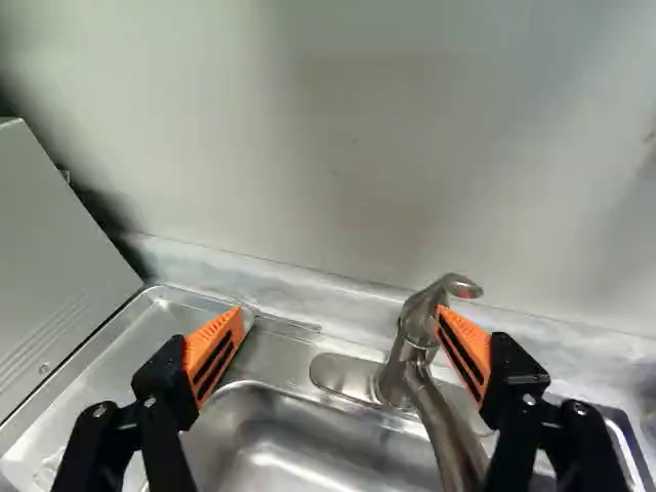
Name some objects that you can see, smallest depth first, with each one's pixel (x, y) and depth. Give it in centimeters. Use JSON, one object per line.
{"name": "metal faucet", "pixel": [405, 380], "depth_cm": 23.7}
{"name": "stainless steel sink", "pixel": [249, 436], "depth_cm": 43.2}

